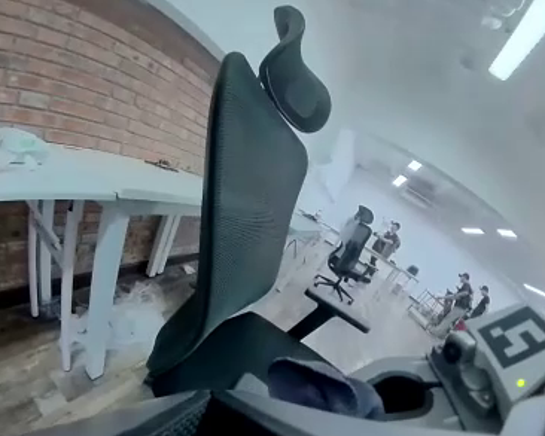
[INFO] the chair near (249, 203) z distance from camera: 40.1 centimeters.
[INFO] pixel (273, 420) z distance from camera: 6.3 centimeters.
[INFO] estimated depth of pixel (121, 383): 55.4 centimeters.
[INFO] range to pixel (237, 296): 44.5 centimeters.
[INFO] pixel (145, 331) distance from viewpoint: 81.7 centimeters.
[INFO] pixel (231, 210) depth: 34.3 centimeters.
